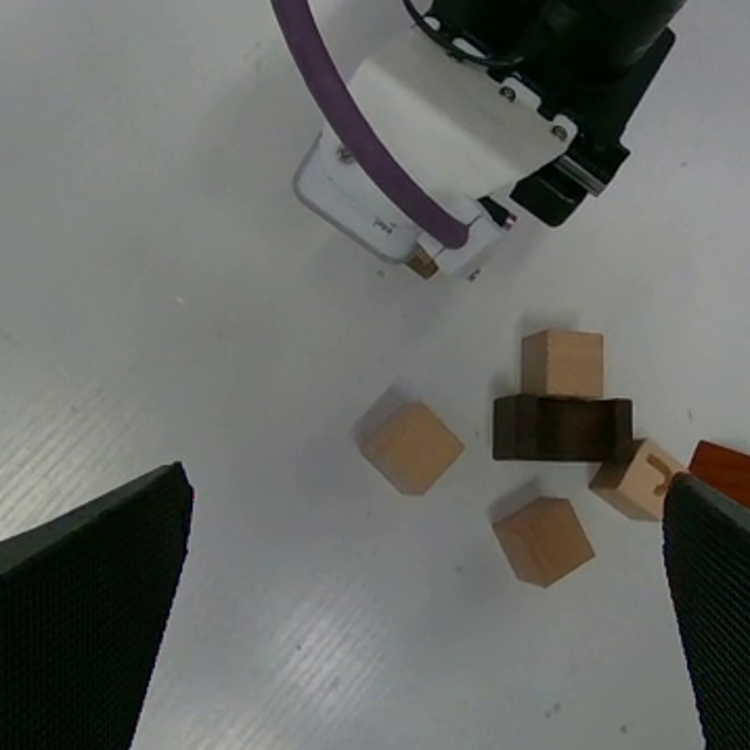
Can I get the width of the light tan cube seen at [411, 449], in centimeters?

Roughly 3.5 cm

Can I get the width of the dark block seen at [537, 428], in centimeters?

Roughly 2.9 cm

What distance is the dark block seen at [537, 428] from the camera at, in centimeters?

Roughly 38.5 cm

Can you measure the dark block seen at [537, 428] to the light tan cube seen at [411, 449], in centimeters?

Roughly 6.7 cm

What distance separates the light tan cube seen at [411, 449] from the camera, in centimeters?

Roughly 35.1 cm

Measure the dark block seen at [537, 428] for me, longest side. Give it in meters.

Roughly 0.065 m

